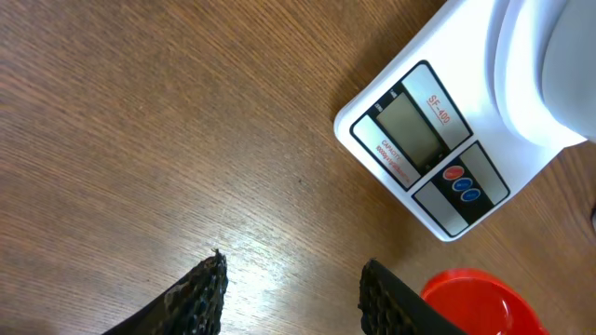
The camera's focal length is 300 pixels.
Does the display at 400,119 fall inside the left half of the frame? no
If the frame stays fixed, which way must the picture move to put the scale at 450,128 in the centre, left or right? left
